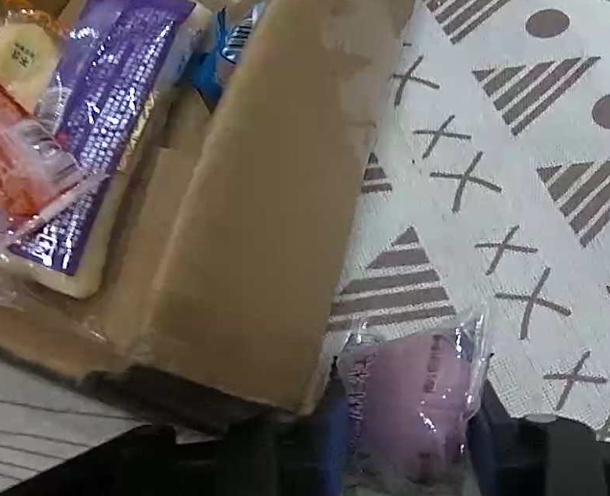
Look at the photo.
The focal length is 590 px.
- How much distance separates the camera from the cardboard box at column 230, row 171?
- 9.6 centimetres.
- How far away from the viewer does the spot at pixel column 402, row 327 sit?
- 17.0 centimetres.
